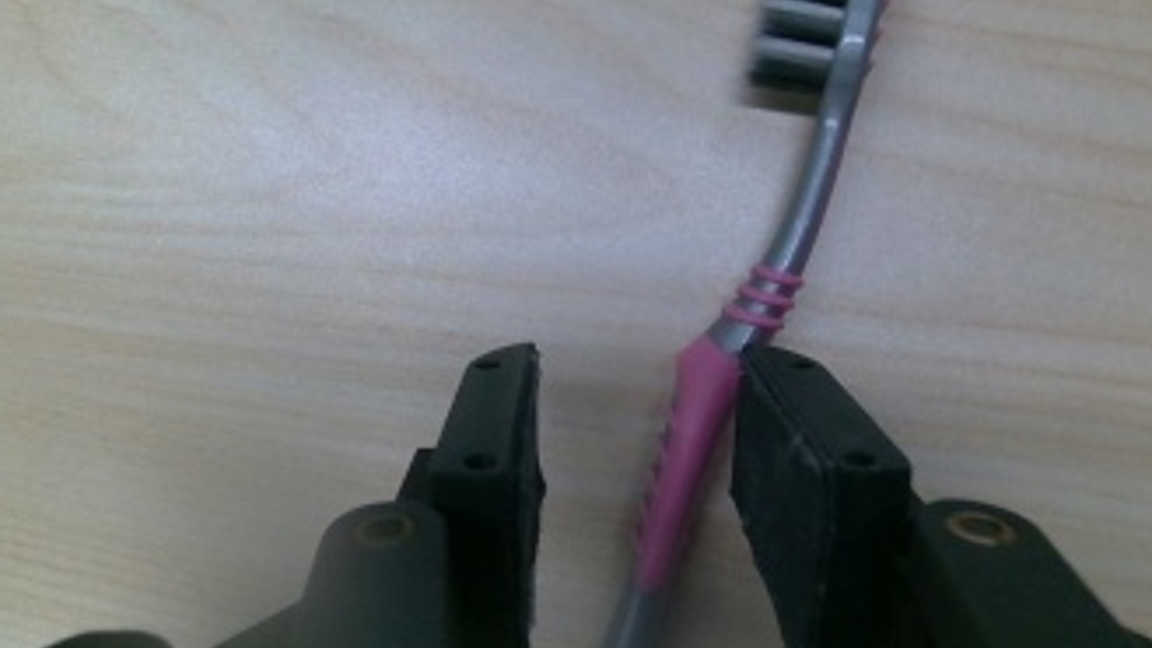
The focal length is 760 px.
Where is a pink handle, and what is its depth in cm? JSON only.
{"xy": [705, 387], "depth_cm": 10.2}
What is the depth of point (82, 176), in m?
0.134
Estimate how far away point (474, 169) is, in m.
0.126
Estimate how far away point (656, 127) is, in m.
0.123
